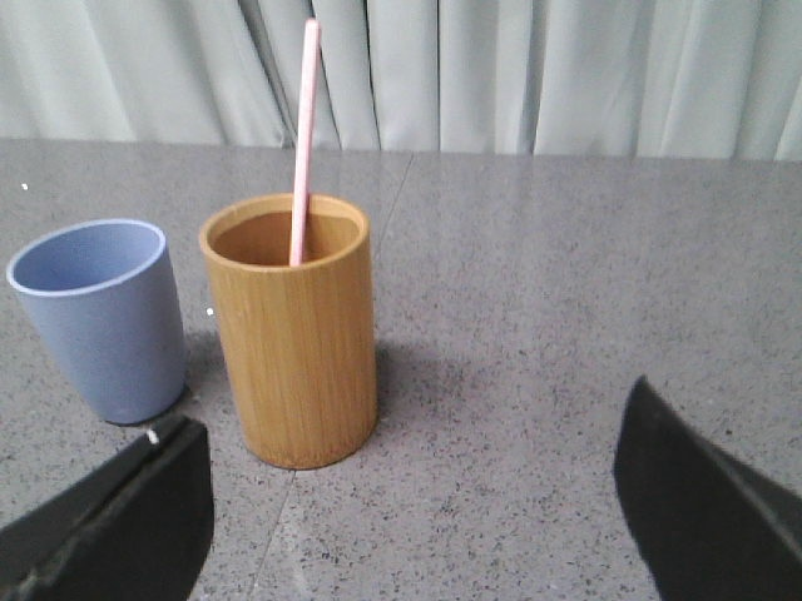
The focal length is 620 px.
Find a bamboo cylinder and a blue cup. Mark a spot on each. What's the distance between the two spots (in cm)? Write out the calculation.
Bamboo cylinder: pixel (296, 324), depth ≈ 28.2 cm
Blue cup: pixel (73, 294), depth ≈ 30.1 cm
Difference across the image ≈ 11.2 cm
Depth difference = 30.1 - 28.2 = 1.9 cm
Distance = √(difference across the image² + depth difference²) = √(11.2² + 1.9²) = 11.4 cm
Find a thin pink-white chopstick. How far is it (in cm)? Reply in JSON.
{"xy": [313, 28], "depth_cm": 31.6}
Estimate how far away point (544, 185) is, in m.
0.635
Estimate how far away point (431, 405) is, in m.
0.377
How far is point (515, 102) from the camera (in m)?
0.691
